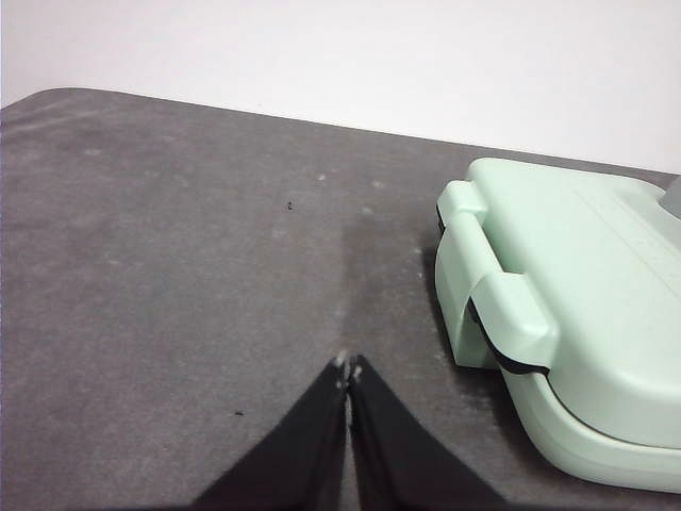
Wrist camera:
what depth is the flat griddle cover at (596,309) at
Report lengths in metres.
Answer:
0.227 metres.
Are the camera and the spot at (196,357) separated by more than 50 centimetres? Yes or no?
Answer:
No.
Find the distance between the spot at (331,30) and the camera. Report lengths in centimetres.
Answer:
63.2 centimetres.
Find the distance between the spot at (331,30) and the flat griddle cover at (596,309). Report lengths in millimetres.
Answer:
534 millimetres.
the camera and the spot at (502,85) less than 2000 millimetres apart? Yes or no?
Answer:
Yes.
